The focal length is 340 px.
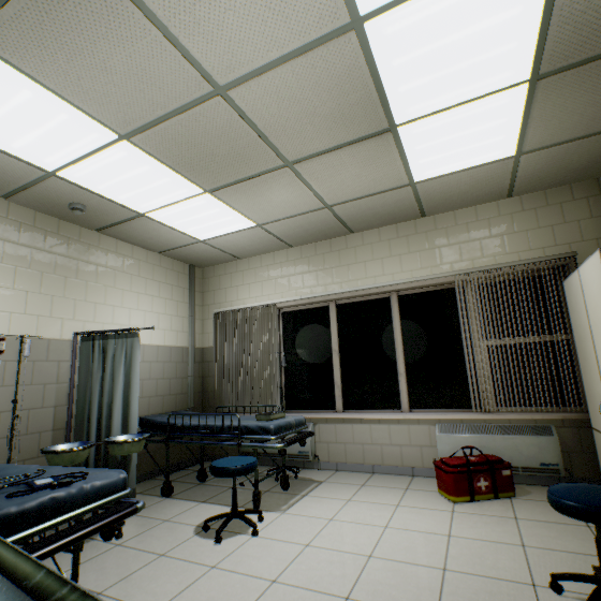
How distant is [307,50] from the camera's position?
220cm

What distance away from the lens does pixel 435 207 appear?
436 centimetres

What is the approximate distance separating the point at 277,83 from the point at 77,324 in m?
3.59

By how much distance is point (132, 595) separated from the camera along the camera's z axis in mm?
2150

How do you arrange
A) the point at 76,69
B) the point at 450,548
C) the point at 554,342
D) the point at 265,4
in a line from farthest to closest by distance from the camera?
the point at 554,342
the point at 450,548
the point at 76,69
the point at 265,4

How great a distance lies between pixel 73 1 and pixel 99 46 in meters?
0.25

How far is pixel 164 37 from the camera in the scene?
2063 mm

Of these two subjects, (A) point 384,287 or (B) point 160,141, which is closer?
(B) point 160,141

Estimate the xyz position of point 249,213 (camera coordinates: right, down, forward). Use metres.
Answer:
(-0.62, -1.07, 4.27)

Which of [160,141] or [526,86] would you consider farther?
[160,141]

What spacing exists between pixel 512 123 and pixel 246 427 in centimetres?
371

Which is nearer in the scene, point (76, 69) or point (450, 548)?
point (76, 69)

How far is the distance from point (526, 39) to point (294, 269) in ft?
12.5

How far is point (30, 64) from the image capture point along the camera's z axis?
7.24ft

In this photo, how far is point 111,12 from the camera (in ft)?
6.29

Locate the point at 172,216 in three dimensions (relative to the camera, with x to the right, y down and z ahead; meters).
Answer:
(-1.57, -1.03, 4.26)

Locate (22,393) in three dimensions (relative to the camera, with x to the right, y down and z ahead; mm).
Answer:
(-2882, 968, 3600)

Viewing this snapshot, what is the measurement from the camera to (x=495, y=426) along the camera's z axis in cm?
383

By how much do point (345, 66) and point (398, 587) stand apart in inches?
131

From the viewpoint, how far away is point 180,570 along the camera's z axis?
240 cm

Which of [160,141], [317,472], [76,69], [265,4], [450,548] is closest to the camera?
[265,4]

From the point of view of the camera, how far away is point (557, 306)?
369 cm

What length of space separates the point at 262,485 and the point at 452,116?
4.34 meters
